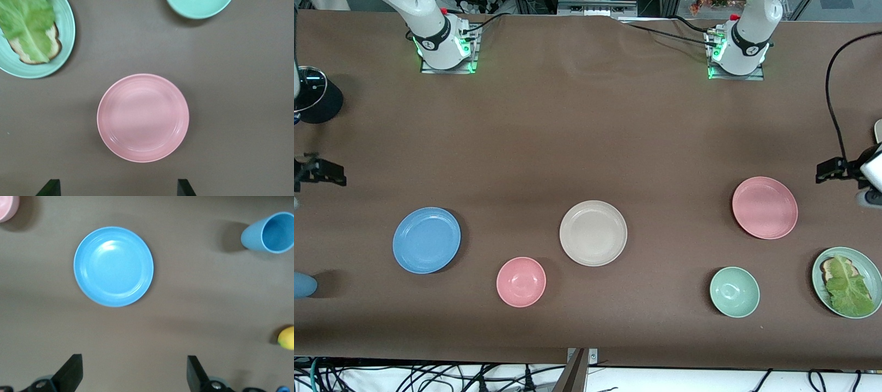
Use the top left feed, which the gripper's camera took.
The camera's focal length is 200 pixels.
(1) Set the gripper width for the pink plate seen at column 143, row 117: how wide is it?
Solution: The pink plate seen at column 143, row 117: about 19.9 centimeters.
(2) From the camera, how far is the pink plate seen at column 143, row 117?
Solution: Somewhere near 44.7 centimeters.
